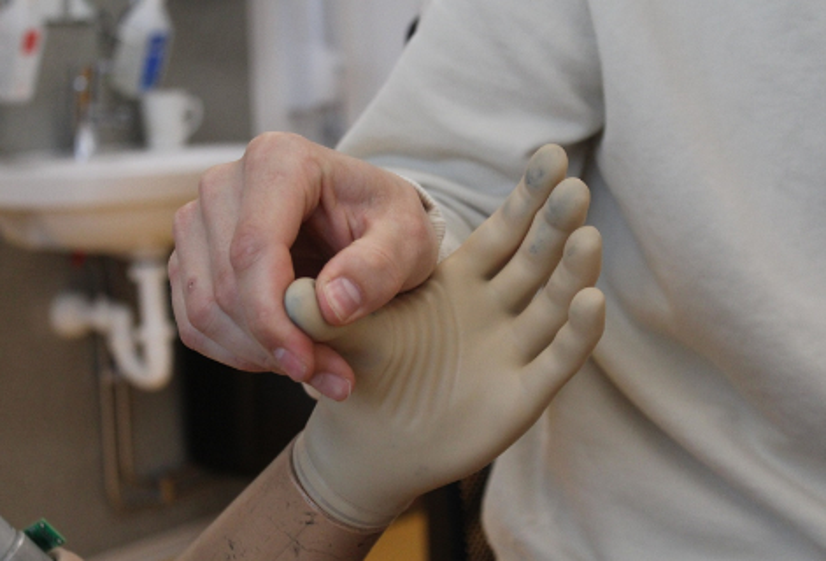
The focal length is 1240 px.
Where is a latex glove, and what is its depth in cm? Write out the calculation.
Position in the image: (458, 353)
Edge pixels: (321, 504), (588, 191)
Size in the image = sqrt((588 - 321)^2 + (504 - 191)^2) = 411 px
Real size ≈ 21.2 cm
Depth = focal length * real size / size in the image = 1240 * 21.2 / 411 = 64.0 cm
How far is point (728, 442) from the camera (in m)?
0.69
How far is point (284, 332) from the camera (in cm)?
54.9
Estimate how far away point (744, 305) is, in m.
0.67
